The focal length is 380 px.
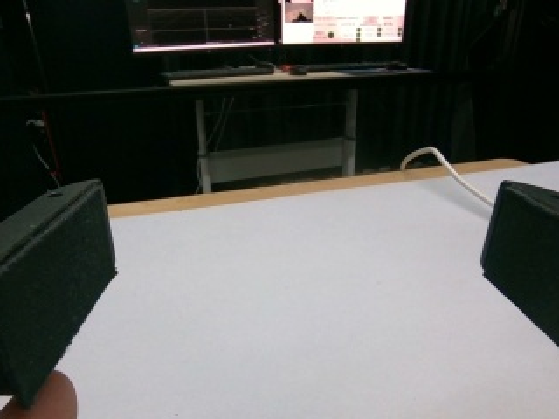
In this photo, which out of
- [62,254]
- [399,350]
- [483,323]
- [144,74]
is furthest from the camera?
[144,74]

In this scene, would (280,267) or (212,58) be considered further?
(212,58)

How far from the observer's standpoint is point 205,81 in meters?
1.398

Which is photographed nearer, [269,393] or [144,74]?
[269,393]

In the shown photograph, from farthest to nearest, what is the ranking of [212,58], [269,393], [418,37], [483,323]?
[418,37] > [212,58] > [483,323] > [269,393]

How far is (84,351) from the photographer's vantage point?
0.244 meters

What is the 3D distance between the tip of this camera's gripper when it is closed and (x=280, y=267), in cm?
23.1

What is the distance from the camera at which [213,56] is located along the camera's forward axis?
1.685m

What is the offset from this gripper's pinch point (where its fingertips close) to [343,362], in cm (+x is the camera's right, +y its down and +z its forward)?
(3.2, 8.8, 12.3)

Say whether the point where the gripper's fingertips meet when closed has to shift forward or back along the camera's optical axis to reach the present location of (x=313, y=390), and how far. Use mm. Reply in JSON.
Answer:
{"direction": "forward", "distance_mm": 103}

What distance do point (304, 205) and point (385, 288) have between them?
0.619 feet

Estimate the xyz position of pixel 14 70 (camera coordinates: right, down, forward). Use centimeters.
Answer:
(-125.0, -65.6, 172.9)

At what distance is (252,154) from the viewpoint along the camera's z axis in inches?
74.50

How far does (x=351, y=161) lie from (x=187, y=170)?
886 mm

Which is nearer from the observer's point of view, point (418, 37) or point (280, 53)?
point (280, 53)

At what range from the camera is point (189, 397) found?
0.212 metres

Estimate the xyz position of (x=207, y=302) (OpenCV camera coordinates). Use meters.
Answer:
(-0.057, 0.073, 0.294)

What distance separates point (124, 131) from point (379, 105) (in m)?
1.425

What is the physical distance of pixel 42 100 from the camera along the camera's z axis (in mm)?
998

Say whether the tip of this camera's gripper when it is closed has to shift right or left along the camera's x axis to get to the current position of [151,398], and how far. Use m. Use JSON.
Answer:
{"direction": "left", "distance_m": 0.080}

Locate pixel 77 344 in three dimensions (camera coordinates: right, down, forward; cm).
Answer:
(-13.7, 9.2, 25.1)

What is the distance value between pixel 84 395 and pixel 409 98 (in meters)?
2.332

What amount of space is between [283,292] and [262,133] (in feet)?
6.387

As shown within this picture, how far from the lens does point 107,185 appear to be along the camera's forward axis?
1996 mm

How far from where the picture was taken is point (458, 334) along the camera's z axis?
25.7 centimetres

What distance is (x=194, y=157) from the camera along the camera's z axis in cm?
205.5

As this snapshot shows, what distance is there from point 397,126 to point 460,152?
1.252ft
